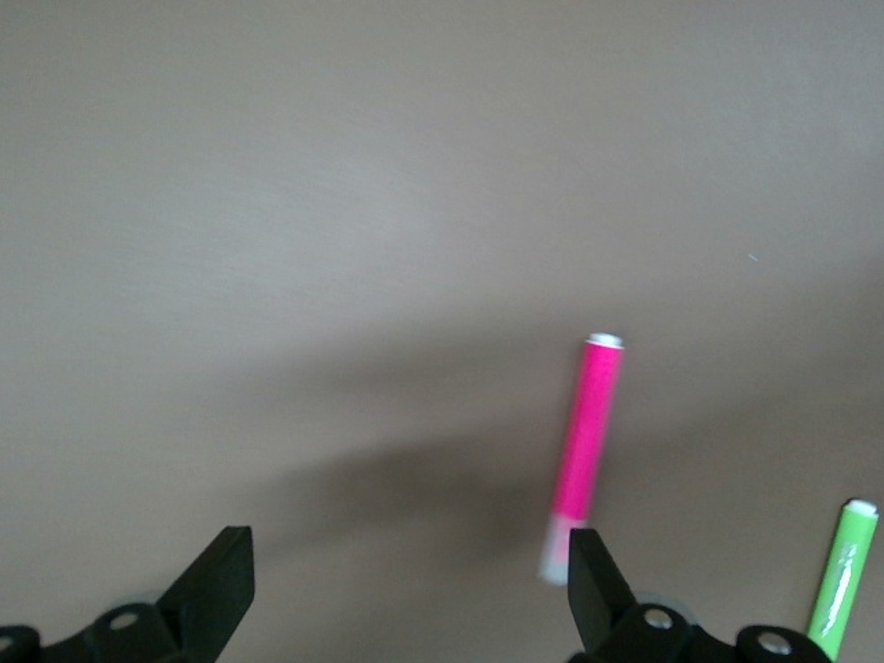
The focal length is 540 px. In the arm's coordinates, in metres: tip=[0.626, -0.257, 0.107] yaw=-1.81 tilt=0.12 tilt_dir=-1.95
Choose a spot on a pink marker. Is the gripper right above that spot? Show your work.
Pink marker: pixel (594, 442)
Where the gripper would land: (399, 437)
Gap right in the image ≈ 0.103 m
Gap up in the image ≈ -0.009 m
Image right, in the arm's axes = (cos(yaw), sin(yaw)) = (cos(-1.81), sin(-1.81)) = (-0.237, -0.972)
Image up, in the arm's axes = (-sin(yaw), cos(yaw)) = (0.972, -0.237)
Move = gap right × image right + gap up × image up = 0.103 × (-0.237, -0.972) + (-0.009) × (0.972, -0.237) = (-0.033, -0.098) m
Goal = tip + move = (0.626, -0.257) + (-0.033, -0.098) = (0.593, -0.355) m
Length of the move = √((-0.033)² + (-0.098)²) = 0.103 m
Lined up (within 0.02 m)? 0.103 ≥ 0.02, so no
